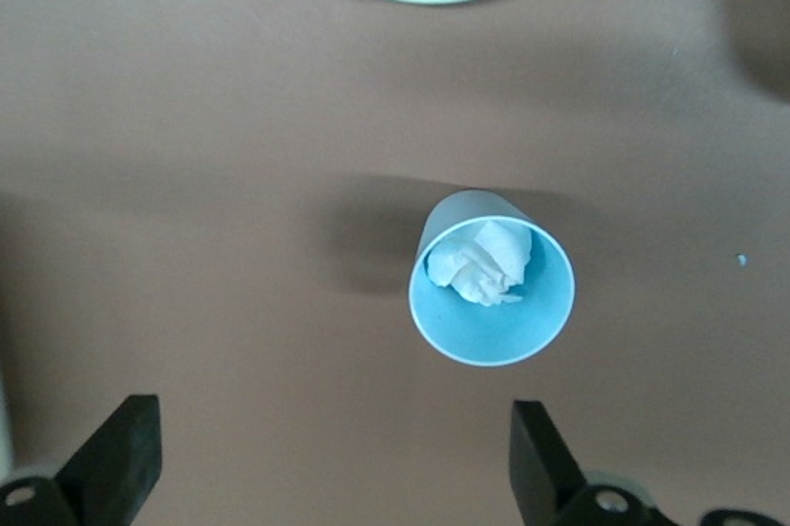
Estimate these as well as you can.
please estimate depth for the blue cup Looks like 30.7 centimetres.
For this frame, decide whether the end effector is aligned with the blue cup to within 4 centimetres. no
